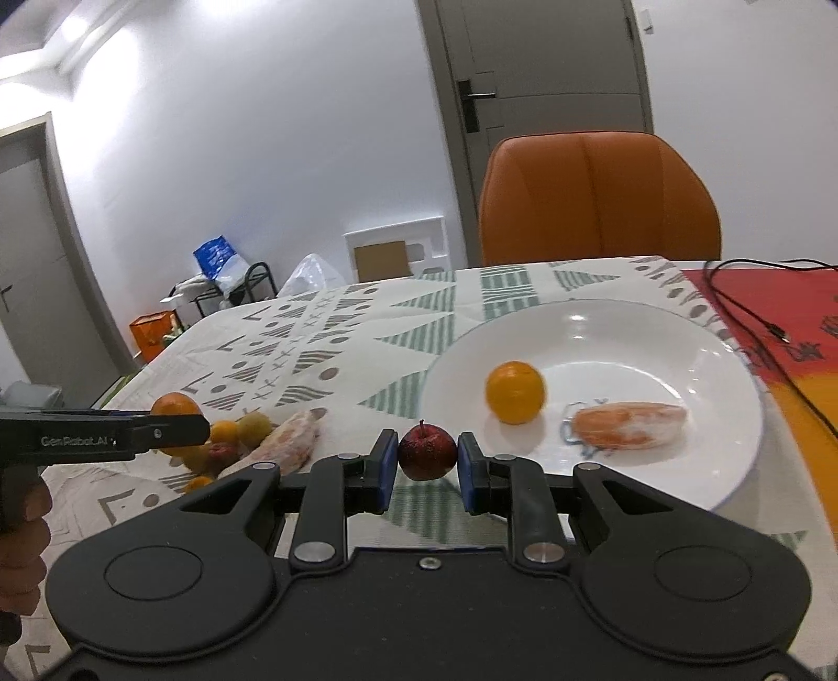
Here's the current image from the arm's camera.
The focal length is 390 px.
Question: How broad is the small orange near (x=516, y=391)?
[a] 2.4 inches [b] 1.4 inches
Answer: [b]

Question: Which is the more faraway one, the small orange near (x=516, y=391) or the small red apple near (x=426, y=450)?
[a] the small red apple [b] the small orange
Answer: [b]

